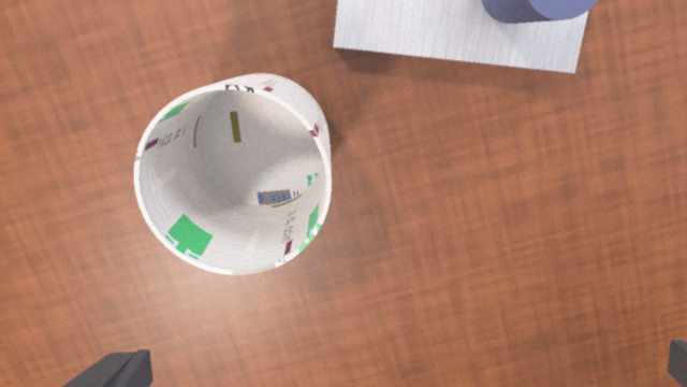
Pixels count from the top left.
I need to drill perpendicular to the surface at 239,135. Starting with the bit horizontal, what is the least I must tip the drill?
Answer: About 90°.
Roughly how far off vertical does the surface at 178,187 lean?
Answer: About 1°.
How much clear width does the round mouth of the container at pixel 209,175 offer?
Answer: About 7.4 centimetres.
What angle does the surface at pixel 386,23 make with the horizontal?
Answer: About 0°.
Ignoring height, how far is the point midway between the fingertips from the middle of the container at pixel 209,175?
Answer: About 5.5 centimetres.
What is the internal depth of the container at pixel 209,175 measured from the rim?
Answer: About 8.6 centimetres.
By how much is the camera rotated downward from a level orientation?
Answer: About 74°.
